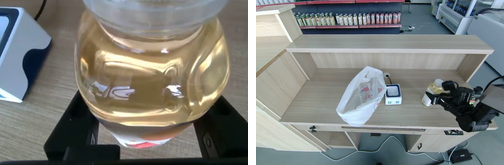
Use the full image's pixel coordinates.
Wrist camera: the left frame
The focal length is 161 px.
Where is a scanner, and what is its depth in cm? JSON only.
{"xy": [1, 57], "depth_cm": 18.1}
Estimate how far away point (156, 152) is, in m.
0.17
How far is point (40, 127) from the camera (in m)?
0.20
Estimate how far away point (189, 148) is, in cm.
17.1
